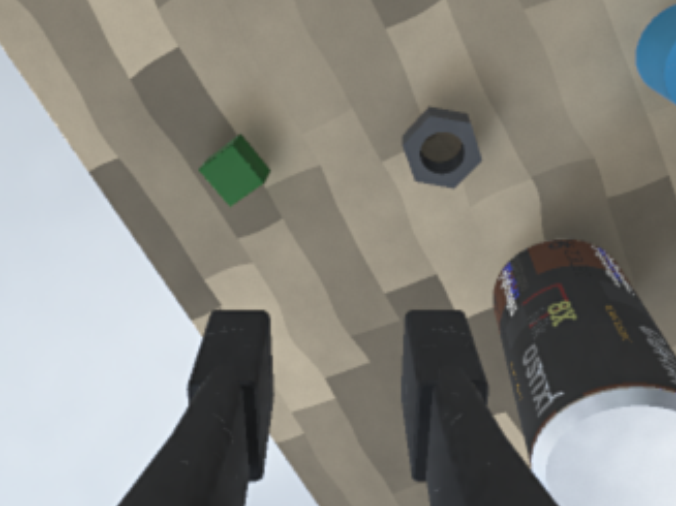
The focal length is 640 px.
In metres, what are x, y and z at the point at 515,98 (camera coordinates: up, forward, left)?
(0.072, 0.294, -0.082)

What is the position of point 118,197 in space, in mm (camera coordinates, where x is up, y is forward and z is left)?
(30, 336, 116)

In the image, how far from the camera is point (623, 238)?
321mm

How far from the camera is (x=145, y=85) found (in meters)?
0.31

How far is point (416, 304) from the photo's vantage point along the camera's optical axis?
1.148ft

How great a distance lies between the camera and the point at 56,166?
108.6 centimetres

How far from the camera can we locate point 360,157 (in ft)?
1.03

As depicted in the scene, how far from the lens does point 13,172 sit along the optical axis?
3.606 ft

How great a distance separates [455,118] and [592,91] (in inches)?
2.51

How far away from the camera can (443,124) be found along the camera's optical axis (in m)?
0.28

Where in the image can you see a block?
(234, 170)

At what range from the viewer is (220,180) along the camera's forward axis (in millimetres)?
307

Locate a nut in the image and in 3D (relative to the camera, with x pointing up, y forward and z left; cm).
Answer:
(441, 168), at (4.1, 30.3, -4.9)

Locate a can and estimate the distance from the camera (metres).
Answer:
[602, 391], 0.222 metres
